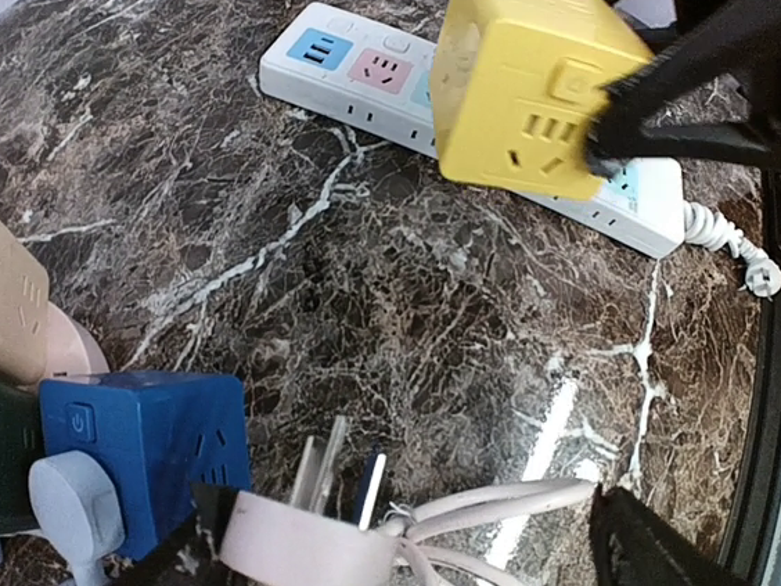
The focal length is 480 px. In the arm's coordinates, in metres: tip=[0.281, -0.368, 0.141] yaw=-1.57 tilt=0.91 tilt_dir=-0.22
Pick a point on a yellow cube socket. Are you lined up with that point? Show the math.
Yellow cube socket: pixel (531, 46)
Where the gripper would land if lowered vertically: (359, 504)
Error right in the image ~ 0.021 m
Error up in the image ~ 0.114 m
Image right, in the arm's axes = (cos(yaw), sin(yaw)) = (cos(-1.57), sin(-1.57)) = (0.001, -1.000)
Image up, in the arm's axes = (-sin(yaw), cos(yaw)) = (1.000, 0.001)
Move = error right * image right + error up * image up = 0.021 * (0.001, -1.000) + 0.114 * (1.000, 0.001) = (0.114, -0.021) m
Target = tip + move = (0.281, -0.368) + (0.114, -0.021) = (0.395, -0.389) m
Length of the move = sqrt(0.114**2 + (-0.021)**2) = 0.116 m
Lined up (within 0.02 m)? 0.116 >= 0.02, so no
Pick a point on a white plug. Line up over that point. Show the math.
White plug: pixel (75, 502)
Where the gripper would land if lowered vertically: (359, 504)
Error right in the image ~ -0.096 m
Error up in the image ~ -0.007 m
Image right, in the arm's axes = (cos(yaw), sin(yaw)) = (cos(-1.57), sin(-1.57)) = (0.001, -1.000)
Image up, in the arm's axes = (-sin(yaw), cos(yaw)) = (1.000, 0.001)
Move = error right * image right + error up * image up = -0.096 * (0.001, -1.000) + (-0.007) * (1.000, 0.001) = (-0.007, 0.096) m
Target = tip + move = (0.281, -0.368) + (-0.007, 0.096) = (0.274, -0.272) m
Length of the move = sqrt((-0.007)**2 + 0.096**2) = 0.096 m
Lined up already (within 0.02 m)? 0.096 >= 0.02, so no
